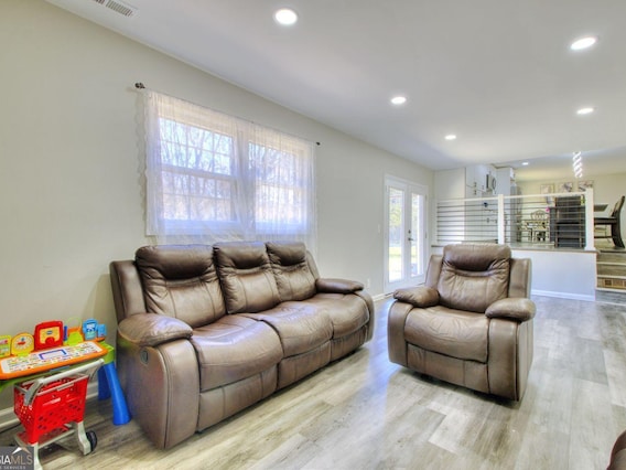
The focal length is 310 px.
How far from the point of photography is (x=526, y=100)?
3.28 m

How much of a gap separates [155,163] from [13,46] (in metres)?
0.97

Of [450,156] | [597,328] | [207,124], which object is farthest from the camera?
[450,156]

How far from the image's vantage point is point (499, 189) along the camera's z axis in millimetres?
7944

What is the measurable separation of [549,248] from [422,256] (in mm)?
2170

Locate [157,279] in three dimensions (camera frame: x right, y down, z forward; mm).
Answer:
(-1099, 314, 2184)

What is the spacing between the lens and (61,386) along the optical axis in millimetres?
1549

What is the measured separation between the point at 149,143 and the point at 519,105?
3773mm

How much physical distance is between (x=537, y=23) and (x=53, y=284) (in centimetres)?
363

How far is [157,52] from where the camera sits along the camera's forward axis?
2.47 m

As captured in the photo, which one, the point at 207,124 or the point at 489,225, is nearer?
the point at 207,124

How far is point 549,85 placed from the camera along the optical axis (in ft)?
9.59

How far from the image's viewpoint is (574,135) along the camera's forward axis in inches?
175

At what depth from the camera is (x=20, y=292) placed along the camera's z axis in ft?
6.17

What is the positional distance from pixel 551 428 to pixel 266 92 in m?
3.46

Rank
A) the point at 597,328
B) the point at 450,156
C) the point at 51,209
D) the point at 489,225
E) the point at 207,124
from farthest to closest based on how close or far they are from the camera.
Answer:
the point at 489,225 > the point at 450,156 > the point at 597,328 > the point at 207,124 > the point at 51,209

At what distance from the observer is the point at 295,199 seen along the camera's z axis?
3.54m

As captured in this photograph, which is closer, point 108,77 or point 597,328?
point 108,77

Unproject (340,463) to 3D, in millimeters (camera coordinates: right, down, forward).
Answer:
(131, 1109, 1494)

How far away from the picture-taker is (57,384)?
1.57 meters

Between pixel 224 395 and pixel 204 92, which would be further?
pixel 204 92

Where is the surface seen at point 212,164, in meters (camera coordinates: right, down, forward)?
(-0.90, -0.62, 2.75)

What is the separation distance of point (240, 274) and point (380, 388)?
4.68ft
